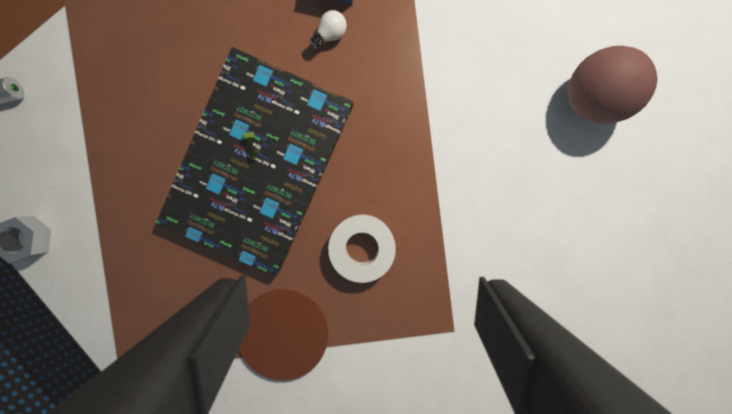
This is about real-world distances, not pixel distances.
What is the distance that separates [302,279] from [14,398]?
20.04 inches

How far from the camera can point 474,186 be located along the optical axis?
0.37 metres

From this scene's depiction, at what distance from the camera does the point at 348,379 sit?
380 millimetres

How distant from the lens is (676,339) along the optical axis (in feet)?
1.24

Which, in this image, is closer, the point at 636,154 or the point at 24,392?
the point at 636,154

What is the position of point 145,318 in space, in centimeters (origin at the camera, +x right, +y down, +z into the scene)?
(-22.0, 11.2, 37.8)

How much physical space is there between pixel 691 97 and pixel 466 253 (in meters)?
0.27

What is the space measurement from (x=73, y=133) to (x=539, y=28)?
1.536 feet

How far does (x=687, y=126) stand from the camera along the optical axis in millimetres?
370

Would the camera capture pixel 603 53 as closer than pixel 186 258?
Yes

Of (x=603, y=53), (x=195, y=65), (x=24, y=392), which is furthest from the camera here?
(x=24, y=392)

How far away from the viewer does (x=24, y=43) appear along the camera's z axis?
1.217 ft

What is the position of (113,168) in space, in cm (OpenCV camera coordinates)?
(-24.9, -3.8, 37.3)

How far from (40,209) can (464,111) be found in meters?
0.43

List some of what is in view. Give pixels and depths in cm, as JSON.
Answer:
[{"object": "book", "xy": [266, 185], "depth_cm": 35.7}, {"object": "ball", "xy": [612, 84], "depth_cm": 30.8}, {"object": "nut", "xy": [33, 235], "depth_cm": 35.6}, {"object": "bulb", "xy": [329, 28], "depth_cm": 34.6}, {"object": "bolt", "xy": [249, 144], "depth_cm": 35.0}, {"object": "coaster", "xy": [284, 335], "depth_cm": 37.3}]

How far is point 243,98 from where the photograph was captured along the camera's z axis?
35.5 centimetres

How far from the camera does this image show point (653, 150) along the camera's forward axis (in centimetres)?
37.1

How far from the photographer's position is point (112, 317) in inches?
14.87
